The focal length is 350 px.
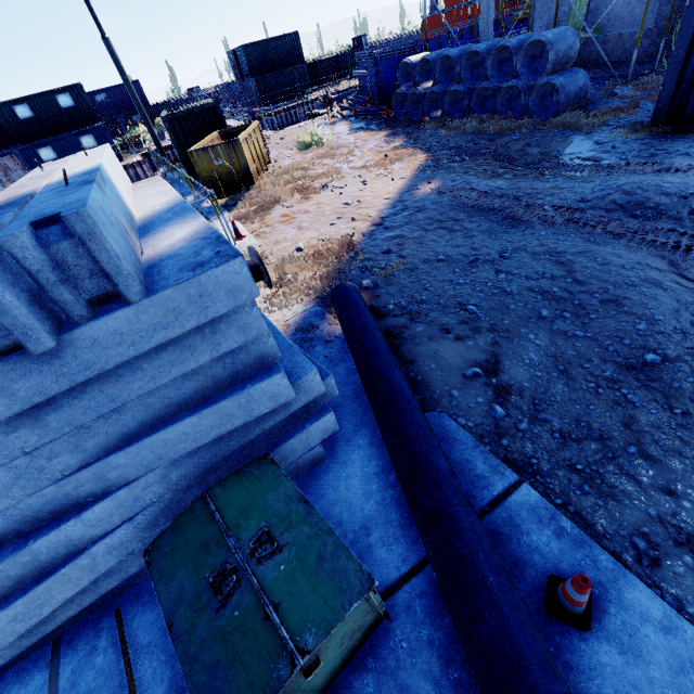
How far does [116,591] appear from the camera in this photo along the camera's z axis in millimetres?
3053

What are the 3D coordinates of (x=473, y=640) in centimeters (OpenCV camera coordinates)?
(76, 177, 210)

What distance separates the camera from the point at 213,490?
105 inches

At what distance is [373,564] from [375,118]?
2083cm

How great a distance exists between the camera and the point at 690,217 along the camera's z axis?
5488mm

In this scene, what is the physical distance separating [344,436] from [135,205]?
135 inches

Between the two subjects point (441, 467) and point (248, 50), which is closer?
point (441, 467)

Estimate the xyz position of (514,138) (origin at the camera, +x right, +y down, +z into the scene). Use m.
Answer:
(5.29, -6.59, 10.96)

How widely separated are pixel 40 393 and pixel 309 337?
11.9 feet

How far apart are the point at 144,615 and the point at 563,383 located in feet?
15.0

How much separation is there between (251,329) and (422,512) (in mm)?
1914

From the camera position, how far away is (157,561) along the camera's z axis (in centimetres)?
242

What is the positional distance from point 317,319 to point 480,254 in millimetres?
3090

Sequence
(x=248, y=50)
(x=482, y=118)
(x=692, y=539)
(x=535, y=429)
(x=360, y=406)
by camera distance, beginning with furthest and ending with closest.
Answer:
(x=248, y=50) → (x=482, y=118) → (x=360, y=406) → (x=535, y=429) → (x=692, y=539)

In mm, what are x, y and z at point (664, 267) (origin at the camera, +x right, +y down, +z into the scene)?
(4342, -1091, 4750)

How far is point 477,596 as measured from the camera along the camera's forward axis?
7.20ft

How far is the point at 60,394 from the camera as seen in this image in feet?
6.64

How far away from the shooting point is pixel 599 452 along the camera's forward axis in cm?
320

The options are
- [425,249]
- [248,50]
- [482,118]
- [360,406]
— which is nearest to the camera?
[360,406]

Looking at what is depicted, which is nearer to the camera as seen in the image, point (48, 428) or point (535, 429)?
point (48, 428)

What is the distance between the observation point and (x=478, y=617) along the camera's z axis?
213cm

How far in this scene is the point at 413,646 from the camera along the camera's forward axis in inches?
96.1

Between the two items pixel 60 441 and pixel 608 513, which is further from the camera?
pixel 608 513
